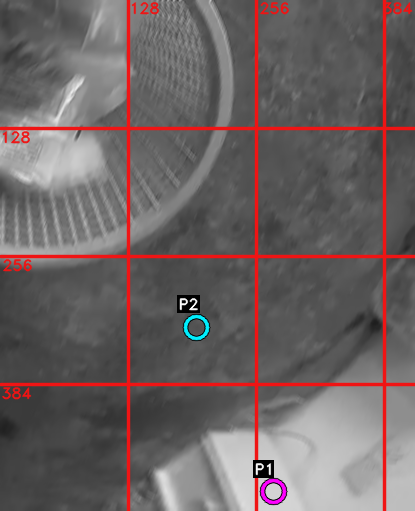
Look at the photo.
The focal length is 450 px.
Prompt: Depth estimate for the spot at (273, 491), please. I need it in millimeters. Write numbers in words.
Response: One thousand one hundred ninety millimetres.

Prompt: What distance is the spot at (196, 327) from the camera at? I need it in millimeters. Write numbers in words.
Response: Eight hundred seventy-four millimetres.

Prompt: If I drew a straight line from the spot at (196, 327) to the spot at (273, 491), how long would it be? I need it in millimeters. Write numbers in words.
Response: Six hundred eighty-six millimetres.

